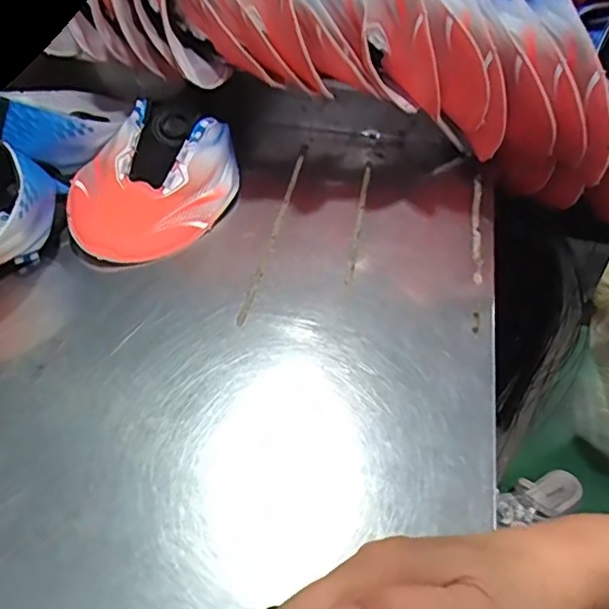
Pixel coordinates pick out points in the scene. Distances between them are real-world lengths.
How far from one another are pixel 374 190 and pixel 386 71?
11.5 cm

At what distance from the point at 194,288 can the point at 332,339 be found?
135 millimetres

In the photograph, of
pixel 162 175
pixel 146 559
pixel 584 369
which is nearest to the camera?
pixel 146 559

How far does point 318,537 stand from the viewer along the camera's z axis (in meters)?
0.39

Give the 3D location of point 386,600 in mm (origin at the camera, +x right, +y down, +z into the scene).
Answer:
(28, 101, 208)

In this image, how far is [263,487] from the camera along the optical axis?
1.345ft

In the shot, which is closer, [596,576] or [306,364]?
[596,576]

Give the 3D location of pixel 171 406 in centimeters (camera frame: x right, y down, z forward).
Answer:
(-9.8, 7.5, 44.8)

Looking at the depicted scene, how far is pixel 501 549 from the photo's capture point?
242 mm

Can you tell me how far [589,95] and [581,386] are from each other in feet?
3.00

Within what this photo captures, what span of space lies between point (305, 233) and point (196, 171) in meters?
0.12

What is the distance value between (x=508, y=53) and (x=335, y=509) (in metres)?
0.41

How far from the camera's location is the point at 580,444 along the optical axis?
131.7 centimetres

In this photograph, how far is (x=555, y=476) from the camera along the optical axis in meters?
1.19

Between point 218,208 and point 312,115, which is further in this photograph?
point 312,115

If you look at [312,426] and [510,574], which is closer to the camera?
[510,574]

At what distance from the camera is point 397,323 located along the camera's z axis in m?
0.51

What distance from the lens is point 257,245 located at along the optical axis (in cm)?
57.5

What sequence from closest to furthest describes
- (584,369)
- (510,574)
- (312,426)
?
1. (510,574)
2. (312,426)
3. (584,369)

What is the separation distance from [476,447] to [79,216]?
39.3 centimetres

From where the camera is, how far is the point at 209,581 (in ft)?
1.20

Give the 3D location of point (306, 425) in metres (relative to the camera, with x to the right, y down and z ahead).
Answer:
(0.001, 0.088, 0.443)

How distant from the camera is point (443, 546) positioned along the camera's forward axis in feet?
0.78
